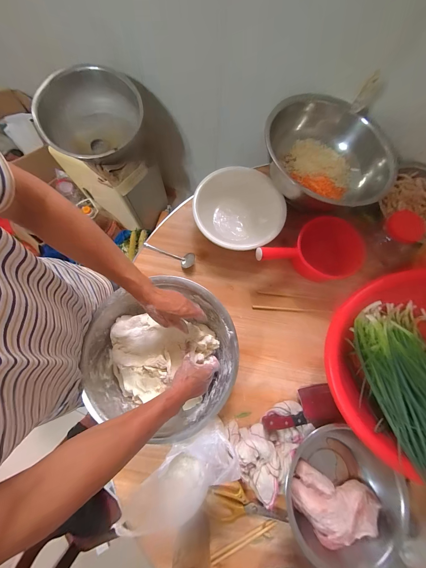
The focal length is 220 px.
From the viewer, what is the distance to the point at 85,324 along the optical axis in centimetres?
48.0

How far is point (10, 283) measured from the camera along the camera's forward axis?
265mm

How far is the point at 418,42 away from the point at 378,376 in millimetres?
835

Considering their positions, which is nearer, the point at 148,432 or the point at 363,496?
the point at 148,432

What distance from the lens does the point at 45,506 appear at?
26.5 cm

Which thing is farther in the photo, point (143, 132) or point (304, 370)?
point (143, 132)

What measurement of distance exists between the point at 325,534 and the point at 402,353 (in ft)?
1.477

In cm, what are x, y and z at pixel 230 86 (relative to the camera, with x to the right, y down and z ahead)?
(4.3, -49.6, 54.0)

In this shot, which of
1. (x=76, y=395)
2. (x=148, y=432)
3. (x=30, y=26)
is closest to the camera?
(x=148, y=432)

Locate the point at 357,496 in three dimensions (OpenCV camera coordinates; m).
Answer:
(0.343, 0.503, 0.510)

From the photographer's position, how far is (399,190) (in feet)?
2.325

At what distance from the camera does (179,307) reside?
46.4cm

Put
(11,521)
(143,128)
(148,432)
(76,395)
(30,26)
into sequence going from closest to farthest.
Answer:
(11,521) → (148,432) → (76,395) → (30,26) → (143,128)

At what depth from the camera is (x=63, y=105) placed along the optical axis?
881mm

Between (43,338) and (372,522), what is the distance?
77.6 cm

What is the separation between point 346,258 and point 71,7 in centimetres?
85.4

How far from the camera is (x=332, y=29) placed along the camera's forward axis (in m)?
0.472

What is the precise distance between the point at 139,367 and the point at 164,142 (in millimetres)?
1068

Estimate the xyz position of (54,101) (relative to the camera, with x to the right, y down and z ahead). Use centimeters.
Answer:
(-64.4, -73.9, 87.3)

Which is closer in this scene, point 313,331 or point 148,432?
point 148,432

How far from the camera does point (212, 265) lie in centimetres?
66.8

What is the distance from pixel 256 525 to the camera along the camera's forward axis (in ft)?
1.706

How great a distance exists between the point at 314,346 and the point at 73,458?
1.929 ft
